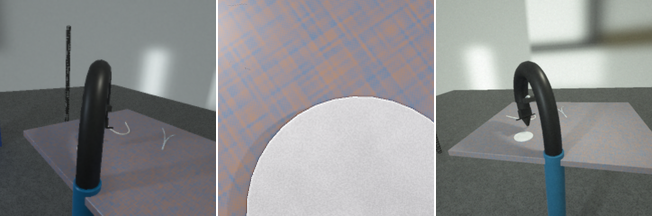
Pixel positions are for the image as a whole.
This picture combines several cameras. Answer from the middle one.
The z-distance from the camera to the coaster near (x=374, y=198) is 183 mm.
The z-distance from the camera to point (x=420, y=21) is 201 mm.
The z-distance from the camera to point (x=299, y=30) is 190 mm.
